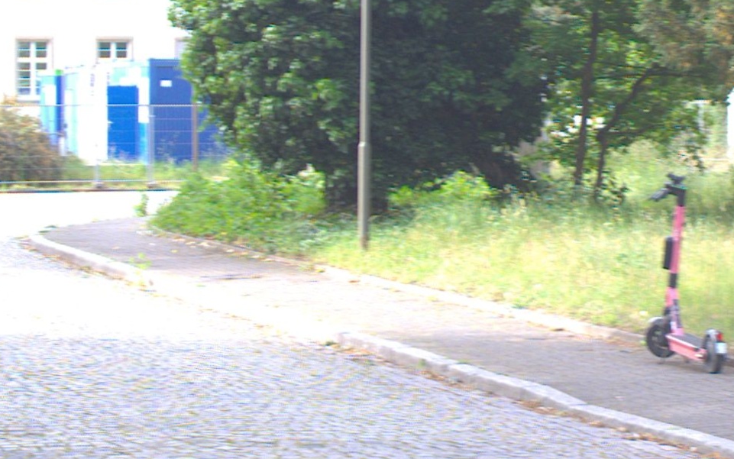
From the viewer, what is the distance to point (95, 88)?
77.7 m

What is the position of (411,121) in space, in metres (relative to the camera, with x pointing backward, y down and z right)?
(-30.27, -1.25, 0.51)

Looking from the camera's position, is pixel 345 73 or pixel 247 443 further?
pixel 345 73

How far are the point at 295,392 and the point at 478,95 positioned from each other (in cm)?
1489

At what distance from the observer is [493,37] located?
30.6 metres

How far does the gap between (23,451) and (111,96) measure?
62.7 meters

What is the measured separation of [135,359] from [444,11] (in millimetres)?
13076

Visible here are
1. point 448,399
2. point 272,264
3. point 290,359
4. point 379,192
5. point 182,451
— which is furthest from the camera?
point 379,192

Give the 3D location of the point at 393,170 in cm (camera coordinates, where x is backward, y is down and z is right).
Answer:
(-3065, -68, 31)

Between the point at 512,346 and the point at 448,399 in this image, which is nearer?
the point at 448,399

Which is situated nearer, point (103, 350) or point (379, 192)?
point (103, 350)

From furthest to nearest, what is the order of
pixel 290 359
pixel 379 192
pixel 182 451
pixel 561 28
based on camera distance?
pixel 379 192 → pixel 561 28 → pixel 290 359 → pixel 182 451

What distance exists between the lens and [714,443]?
1324 cm

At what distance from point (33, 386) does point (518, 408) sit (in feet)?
9.55

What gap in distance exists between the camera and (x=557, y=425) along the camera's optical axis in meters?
13.9

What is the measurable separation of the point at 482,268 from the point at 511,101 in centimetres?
824

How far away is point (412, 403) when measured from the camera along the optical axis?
48.6 feet

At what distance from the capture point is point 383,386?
16.1 meters

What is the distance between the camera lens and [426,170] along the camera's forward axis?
30723 millimetres

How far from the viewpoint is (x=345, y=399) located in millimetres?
14946

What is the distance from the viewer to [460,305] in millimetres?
22237

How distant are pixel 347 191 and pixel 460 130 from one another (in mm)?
3006

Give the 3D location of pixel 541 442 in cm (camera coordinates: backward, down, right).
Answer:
(-1303, 105, 87)
